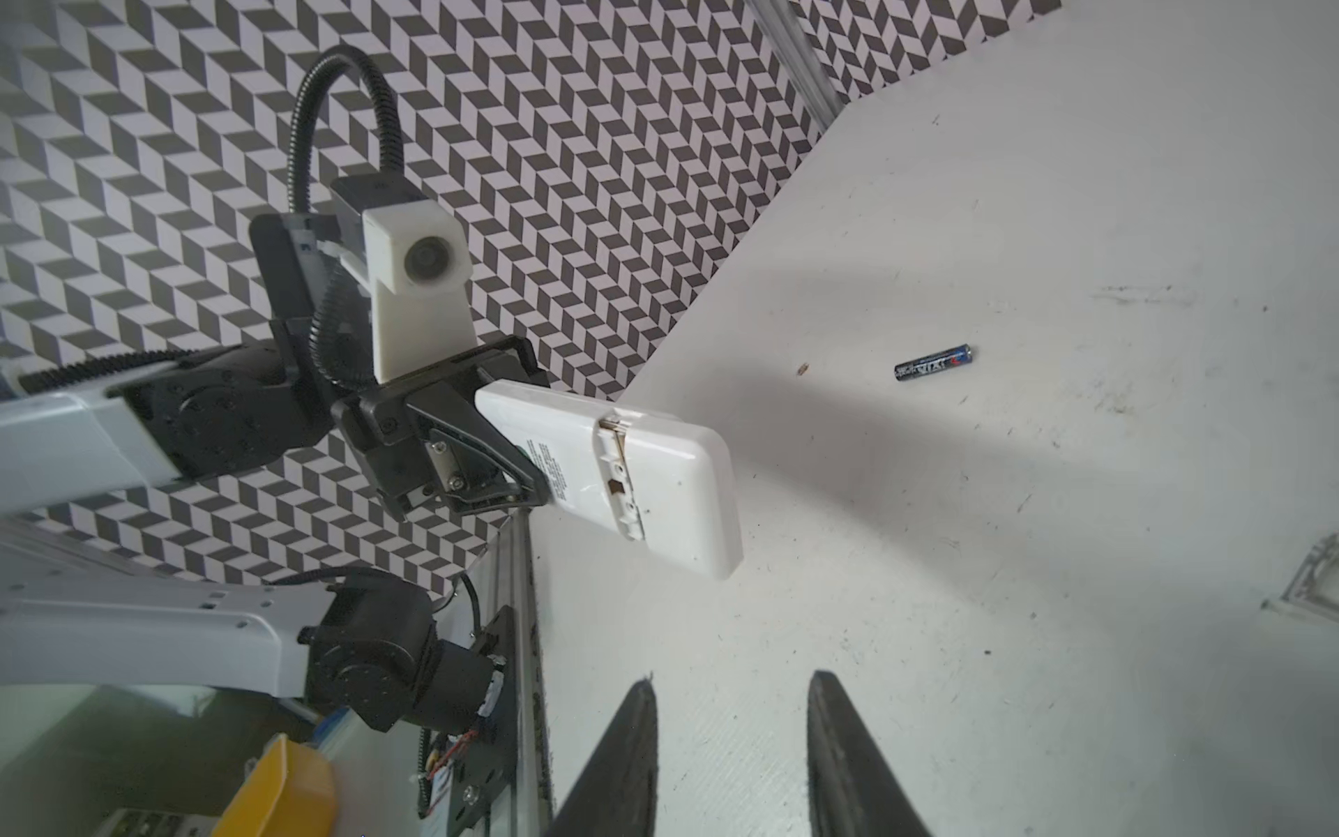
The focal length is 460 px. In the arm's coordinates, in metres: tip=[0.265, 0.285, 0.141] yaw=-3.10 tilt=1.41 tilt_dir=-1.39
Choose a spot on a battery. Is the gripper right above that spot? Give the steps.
Battery: pixel (946, 358)
Spot straight below the gripper: below the image
Gap right in the image ≈ 0.079 m
Gap up in the image ≈ 0.188 m
Image right, in the arm's axes = (cos(yaw), sin(yaw)) = (cos(-3.10), sin(-3.10)) = (-0.999, -0.042)
Image up, in the arm's axes = (-sin(yaw), cos(yaw)) = (0.042, -0.999)
Move = gap right × image right + gap up × image up = 0.079 × (-0.999, -0.042) + 0.188 × (0.042, -0.999) = (-0.071, -0.191) m
Target = tip + move = (0.265, 0.285) + (-0.071, -0.191) = (0.194, 0.094) m
Distance to move = √((-0.071)² + (-0.191)²) = 0.204 m
Lined up (within 0.02 m)? 0.204 ≥ 0.02, so no
